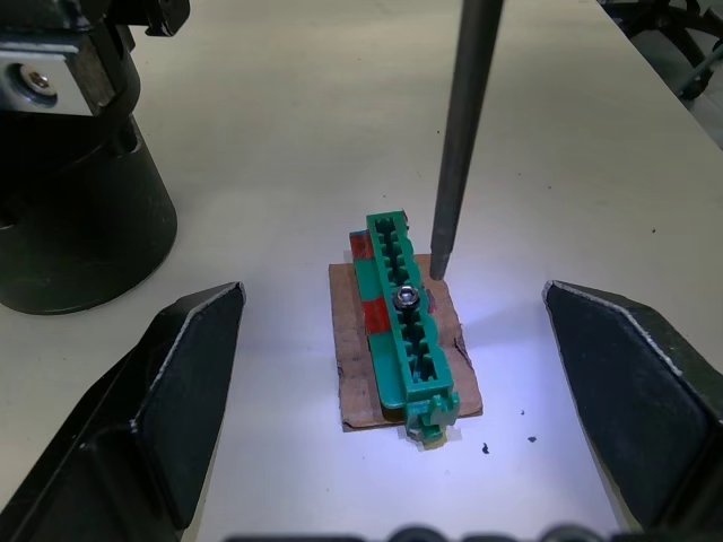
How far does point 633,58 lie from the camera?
171 mm

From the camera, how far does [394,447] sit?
0.08 meters

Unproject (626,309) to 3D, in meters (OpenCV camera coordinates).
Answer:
(0.045, 0.007, 0.075)

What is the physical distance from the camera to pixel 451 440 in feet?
0.28

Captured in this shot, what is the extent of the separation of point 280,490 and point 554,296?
67 mm

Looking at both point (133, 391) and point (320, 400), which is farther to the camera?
point (320, 400)

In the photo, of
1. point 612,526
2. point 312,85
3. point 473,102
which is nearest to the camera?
point 473,102

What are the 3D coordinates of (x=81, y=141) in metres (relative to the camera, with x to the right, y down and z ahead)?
(-0.051, -0.024, 0.081)

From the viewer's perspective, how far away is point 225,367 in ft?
0.29

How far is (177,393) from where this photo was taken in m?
0.07

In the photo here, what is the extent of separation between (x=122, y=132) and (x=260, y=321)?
0.158ft

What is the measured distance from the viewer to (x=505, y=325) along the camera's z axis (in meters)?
0.10

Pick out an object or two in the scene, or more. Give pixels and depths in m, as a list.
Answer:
- small green-and-brown block (402,317): 0.088 m

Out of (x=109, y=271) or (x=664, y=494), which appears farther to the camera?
(x=109, y=271)

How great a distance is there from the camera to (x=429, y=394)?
0.08m

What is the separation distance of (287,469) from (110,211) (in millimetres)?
64

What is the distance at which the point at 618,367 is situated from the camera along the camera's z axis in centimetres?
7.3

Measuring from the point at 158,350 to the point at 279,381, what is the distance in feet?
0.09
